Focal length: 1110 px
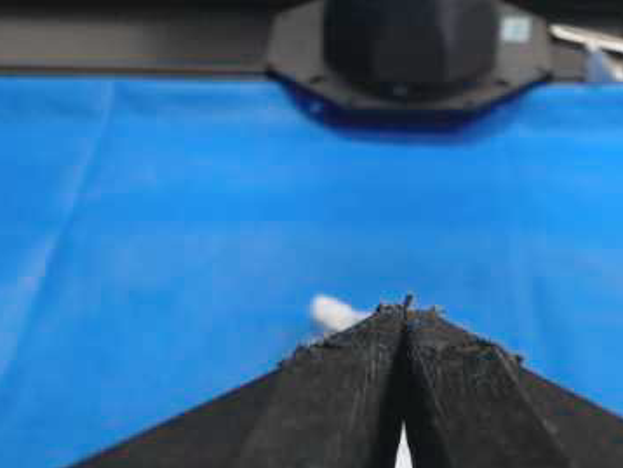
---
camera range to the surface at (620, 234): 654 mm.
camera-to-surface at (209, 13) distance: 979 mm.
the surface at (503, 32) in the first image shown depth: 859 mm.
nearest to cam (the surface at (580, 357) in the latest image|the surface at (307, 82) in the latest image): The surface at (580, 357) in the latest image.
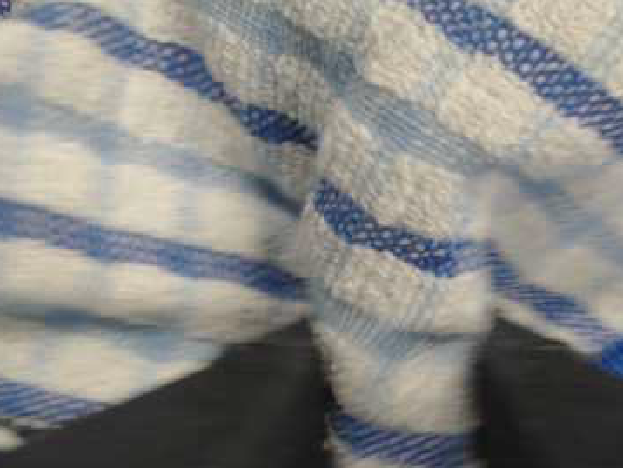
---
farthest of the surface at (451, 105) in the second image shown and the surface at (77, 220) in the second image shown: The surface at (77, 220) in the second image shown.
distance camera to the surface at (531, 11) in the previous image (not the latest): 950 mm.
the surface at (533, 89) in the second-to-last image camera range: 792 mm.
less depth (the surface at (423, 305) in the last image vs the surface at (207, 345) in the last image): The surface at (423, 305) in the last image.
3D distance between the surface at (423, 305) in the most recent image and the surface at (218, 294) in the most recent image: 33 mm.
